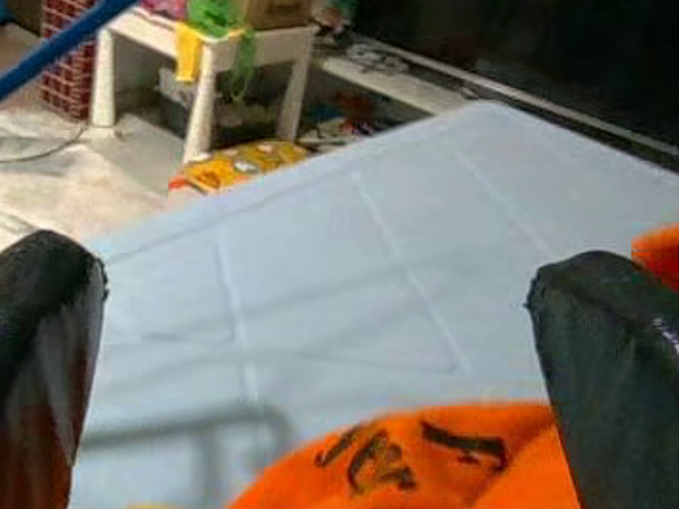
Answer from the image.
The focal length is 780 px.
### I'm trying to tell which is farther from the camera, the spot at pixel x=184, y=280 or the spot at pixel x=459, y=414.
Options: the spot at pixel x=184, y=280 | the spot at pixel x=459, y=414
the spot at pixel x=184, y=280

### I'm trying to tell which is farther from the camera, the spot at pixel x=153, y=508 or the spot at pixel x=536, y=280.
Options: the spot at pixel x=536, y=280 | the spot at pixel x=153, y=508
the spot at pixel x=153, y=508

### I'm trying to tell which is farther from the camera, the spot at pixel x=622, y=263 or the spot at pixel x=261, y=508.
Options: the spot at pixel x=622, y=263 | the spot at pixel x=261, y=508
the spot at pixel x=261, y=508

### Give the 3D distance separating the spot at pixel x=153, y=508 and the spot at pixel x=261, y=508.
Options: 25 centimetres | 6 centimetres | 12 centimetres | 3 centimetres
6 centimetres

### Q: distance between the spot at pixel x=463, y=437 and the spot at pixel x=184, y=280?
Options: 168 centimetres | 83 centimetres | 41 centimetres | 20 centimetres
20 centimetres

